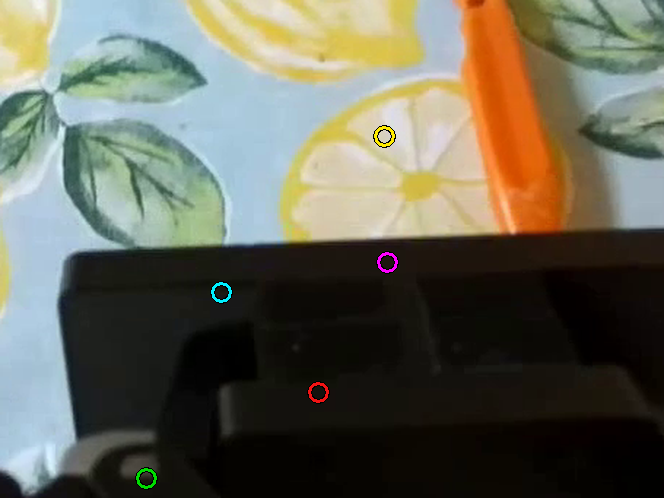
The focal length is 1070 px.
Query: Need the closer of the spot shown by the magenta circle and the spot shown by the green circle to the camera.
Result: spot shown by the green circle
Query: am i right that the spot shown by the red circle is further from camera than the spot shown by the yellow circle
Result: no
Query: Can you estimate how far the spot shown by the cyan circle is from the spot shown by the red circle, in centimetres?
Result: 3.0
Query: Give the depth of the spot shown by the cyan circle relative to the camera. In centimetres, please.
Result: 15.9
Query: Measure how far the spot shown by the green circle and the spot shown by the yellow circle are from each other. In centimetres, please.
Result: 20.5
